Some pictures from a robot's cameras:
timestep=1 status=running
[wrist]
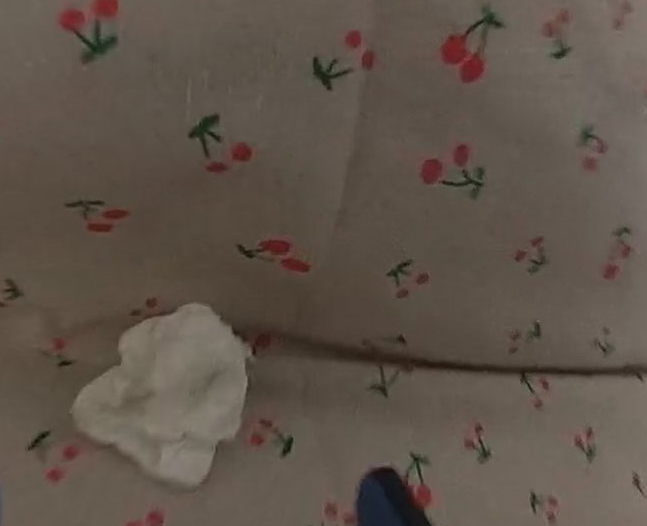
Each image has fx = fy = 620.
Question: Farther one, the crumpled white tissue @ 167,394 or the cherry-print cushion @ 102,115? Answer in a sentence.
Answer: Checking the crumpled white tissue @ 167,394 against the cherry-print cushion @ 102,115, the farther from the camera turns out to be the crumpled white tissue.

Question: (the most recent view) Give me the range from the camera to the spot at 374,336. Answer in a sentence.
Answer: The distance between the lens and the spot at 374,336 is 17.0cm.

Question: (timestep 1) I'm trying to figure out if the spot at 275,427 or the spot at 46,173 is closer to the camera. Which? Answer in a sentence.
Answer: Of the spot at 275,427 and the spot at 46,173, the one in front from the camera's view is the spot at 46,173.

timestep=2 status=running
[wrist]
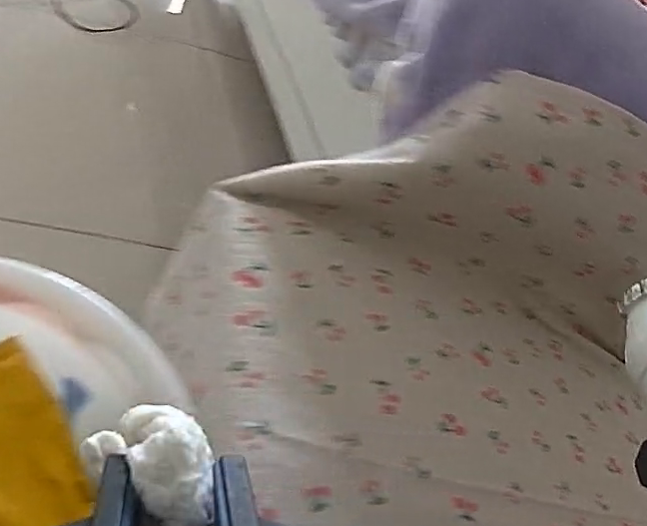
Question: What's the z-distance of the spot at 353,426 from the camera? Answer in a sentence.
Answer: In this image, the depth of the spot at 353,426 is roughly 26.8cm.

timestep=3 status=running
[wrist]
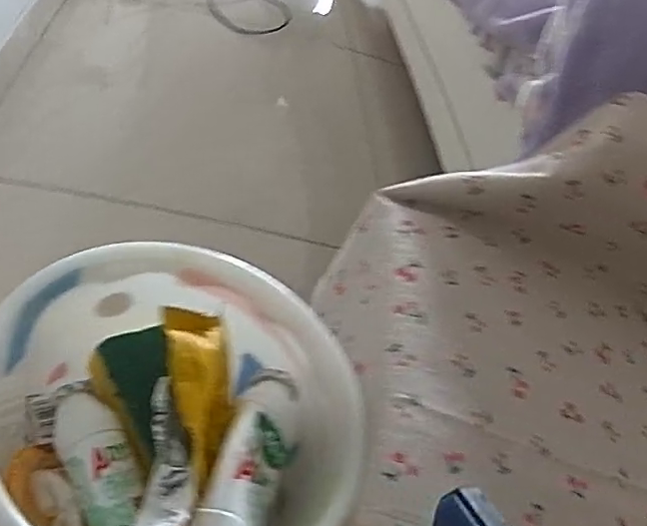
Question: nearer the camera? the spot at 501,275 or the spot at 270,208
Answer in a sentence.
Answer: In the depth comparison of the spot at 501,275 and the spot at 270,208, the closer one is the spot at 501,275.

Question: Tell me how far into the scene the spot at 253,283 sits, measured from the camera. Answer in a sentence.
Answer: The camera is separated from the spot at 253,283 by 32.5cm.

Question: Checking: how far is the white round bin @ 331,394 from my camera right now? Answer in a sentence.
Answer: The z-distance from the camera to the white round bin @ 331,394 is 30.7cm.

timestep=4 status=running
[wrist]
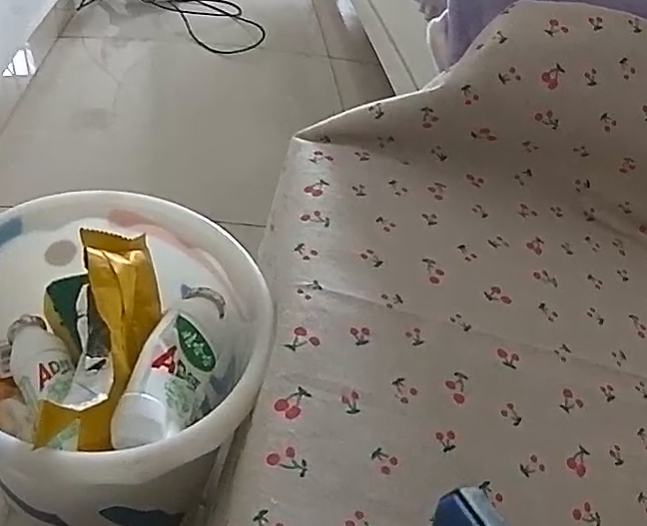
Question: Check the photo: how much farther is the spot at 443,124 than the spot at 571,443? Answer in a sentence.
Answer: The additional distance from the camera to the spot at 443,124, beyond the spot at 571,443, is 12.1cm.

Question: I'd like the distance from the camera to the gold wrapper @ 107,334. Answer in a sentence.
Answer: Seen from the camera, the gold wrapper @ 107,334 lies at a depth of 29.3cm.

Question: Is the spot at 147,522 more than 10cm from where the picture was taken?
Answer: yes

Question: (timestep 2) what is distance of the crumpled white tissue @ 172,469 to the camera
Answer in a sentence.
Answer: From the lens, the crumpled white tissue @ 172,469 is about 10.1cm away.

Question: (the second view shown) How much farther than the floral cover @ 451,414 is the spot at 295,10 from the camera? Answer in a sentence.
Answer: The depth of the spot at 295,10 exceeds that of the floral cover @ 451,414 by 67.9cm.

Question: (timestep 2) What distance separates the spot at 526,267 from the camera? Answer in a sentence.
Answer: Along the camera's viewing axis, the spot at 526,267 is 39.4cm out.

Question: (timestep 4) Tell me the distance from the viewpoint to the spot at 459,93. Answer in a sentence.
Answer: The spot at 459,93 is at a depth of 38.9cm.

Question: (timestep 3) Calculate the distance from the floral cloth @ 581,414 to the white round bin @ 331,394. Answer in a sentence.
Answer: The distance from the floral cloth @ 581,414 to the white round bin @ 331,394 is 15.5cm.

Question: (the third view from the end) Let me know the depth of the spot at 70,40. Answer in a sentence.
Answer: The distance between the camera and the spot at 70,40 comes out to 98.3cm.

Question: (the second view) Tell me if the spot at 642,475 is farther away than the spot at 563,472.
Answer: no

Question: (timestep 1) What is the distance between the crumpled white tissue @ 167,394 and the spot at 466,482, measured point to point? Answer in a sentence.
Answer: The distance from the crumpled white tissue @ 167,394 to the spot at 466,482 is 9.4cm.

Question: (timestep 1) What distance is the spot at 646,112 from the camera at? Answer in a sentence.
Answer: As far as I can tell, the spot at 646,112 is 16.0cm from the camera.

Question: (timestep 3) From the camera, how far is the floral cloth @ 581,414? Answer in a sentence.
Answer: Measured from the camera, the floral cloth @ 581,414 is 33.4cm away.

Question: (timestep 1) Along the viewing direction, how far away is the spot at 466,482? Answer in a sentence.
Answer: The z-distance from the camera to the spot at 466,482 is 17.3cm.

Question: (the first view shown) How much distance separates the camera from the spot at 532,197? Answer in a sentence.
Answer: The spot at 532,197 is at a depth of 15.2cm.

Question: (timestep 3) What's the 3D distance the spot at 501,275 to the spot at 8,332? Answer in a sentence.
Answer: The straight-line distance between the spot at 501,275 and the spot at 8,332 is 28.8cm.

